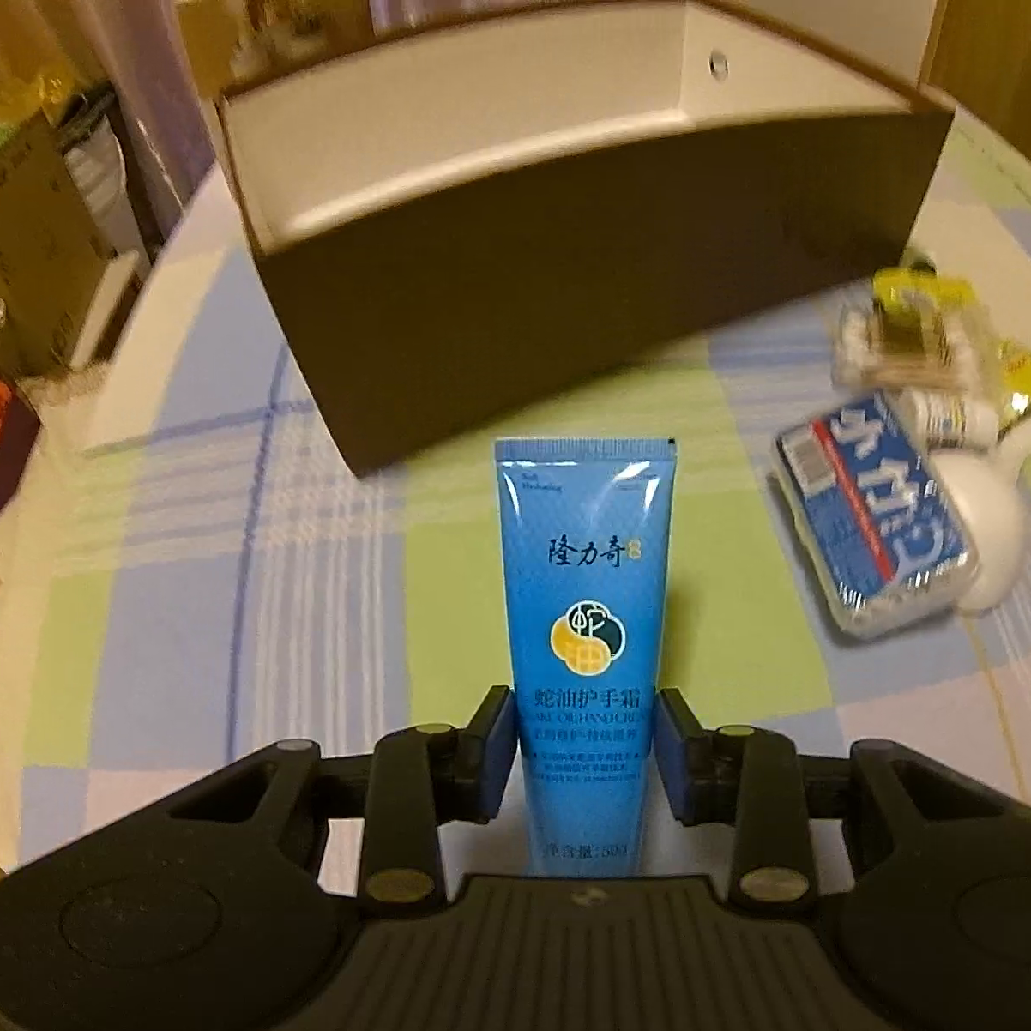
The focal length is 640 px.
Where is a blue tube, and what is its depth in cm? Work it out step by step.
Location: (585, 592)
Opposite edges: (511, 657), (660, 657)
Size in pixels = 660 - 511 = 149 px
Physical size ~ 3.1 cm
Depth = focal length * physical size / size in pixels = 640 * 3.1 / 149 = 13.3 cm
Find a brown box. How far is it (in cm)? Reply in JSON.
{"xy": [599, 284], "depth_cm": 23.9}
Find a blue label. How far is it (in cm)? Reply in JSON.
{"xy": [873, 506], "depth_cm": 20.6}
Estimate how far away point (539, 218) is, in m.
0.199
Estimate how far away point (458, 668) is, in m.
0.218
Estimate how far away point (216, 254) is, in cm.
35.4
